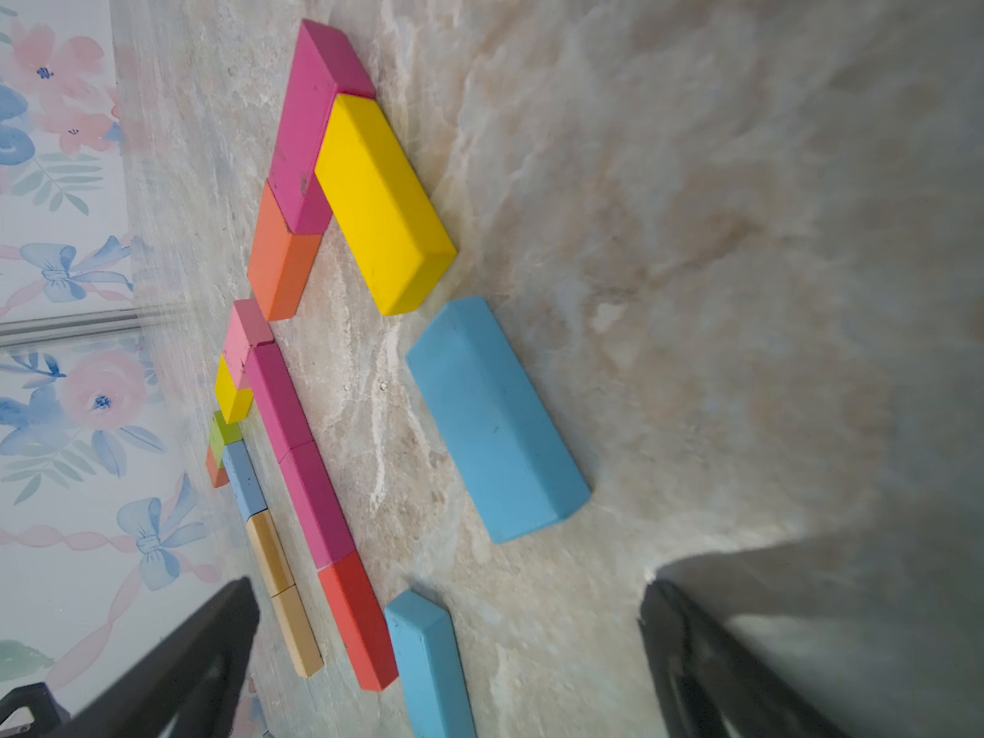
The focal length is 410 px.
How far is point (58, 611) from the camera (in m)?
0.593
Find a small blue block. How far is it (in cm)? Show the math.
Pixel: (243, 478)
Edges: (230, 444), (255, 514)
Apparent size = sqrt((255 - 230)^2 + (514 - 444)^2) = 74 px
Actual size ≈ 5.9 cm
Depth = focal length * actual size / apparent size = 410 * 5.9 / 74 = 32.7 cm
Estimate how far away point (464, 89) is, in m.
0.108
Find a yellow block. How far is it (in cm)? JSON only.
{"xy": [403, 249], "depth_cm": 11.7}
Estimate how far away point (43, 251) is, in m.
0.609
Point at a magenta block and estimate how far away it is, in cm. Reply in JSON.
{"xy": [329, 72], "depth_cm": 12.6}
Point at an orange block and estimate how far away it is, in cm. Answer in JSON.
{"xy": [283, 252], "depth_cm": 17.8}
